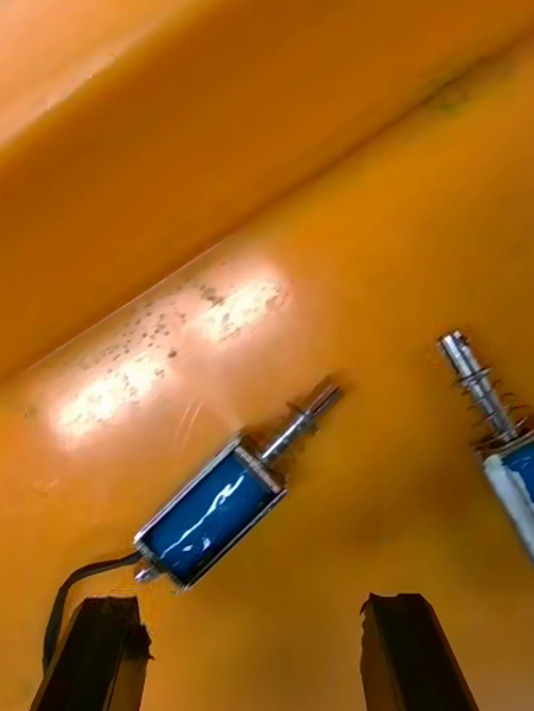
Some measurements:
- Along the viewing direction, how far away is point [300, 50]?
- 6.8cm.
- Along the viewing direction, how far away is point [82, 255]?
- 8.7cm.
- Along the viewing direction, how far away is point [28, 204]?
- 6.6cm.
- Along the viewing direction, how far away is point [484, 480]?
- 11.5cm.
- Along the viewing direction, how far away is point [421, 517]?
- 11.7cm.
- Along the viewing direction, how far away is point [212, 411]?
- 12.2cm.
